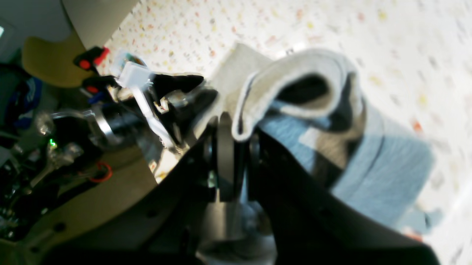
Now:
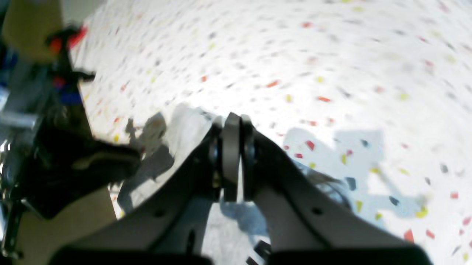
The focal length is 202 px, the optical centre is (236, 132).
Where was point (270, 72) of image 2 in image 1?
[266, 32]
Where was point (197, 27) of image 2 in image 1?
[198, 19]
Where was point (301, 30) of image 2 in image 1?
out of view
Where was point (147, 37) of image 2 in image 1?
[159, 38]
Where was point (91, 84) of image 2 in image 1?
[117, 87]
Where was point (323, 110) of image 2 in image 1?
[316, 46]
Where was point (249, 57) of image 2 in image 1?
[246, 27]
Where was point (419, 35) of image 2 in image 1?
out of view
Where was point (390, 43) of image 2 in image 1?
out of view
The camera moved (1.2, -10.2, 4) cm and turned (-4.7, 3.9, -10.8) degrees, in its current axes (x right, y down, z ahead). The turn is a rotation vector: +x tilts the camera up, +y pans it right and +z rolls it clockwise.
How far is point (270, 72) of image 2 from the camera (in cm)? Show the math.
Match in image 1: (266, 32)
Lens distortion: small
Without the rotation = (266, 32) rotated by (4.7, -3.9, 10.8) degrees = (273, 18)
Shift in y = 18 − 72 = -54 px
Pixels from centre = 18 − 132 = -114 px
Depth = (focal length × move down − pixels from centre × move ahead) / shift = (202 × (-10.2) − (-114) × 4) / (-54) = (-2060.4 − (-456)) / (-54) = -1604.4 / (-54) = 29.7 cm
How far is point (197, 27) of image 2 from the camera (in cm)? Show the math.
Match in image 1: (198, 19)
Lens distortion: small
Without the rotation = (198, 19) rotated by (4.7, -3.9, 10.8) degrees = (206, -12)
Shift in y = -12 − 27 = -39 px
Pixels from centre = -12 − 132 = -144 px
Depth = (focal length × move down − pixels from centre × move ahead) / shift = (202 × (-10.2) − (-144) × 4) / (-39) = (-2060.4 − (-576)) / (-39) = -1484.4 / (-39) = 38.1 cm
